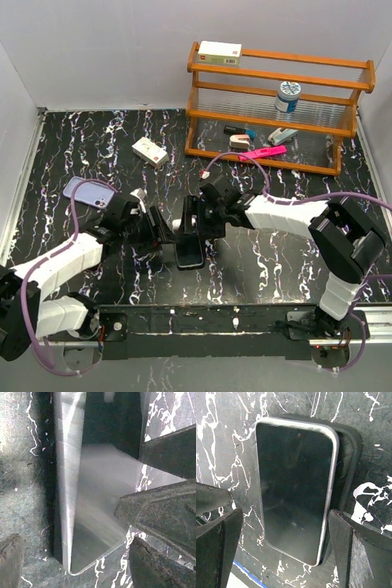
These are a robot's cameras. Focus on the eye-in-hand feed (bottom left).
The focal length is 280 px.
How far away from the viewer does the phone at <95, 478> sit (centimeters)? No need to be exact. Roughly 20 cm.
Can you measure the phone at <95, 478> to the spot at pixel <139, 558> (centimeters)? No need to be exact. Estimated: 8 cm.
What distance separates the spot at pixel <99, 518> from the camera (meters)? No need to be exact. Roughly 0.22 m.
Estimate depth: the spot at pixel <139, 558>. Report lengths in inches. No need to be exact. Estimated at 5 in.
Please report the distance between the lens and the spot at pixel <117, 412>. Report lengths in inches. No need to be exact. Its depth is about 7 in.
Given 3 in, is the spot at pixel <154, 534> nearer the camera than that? no
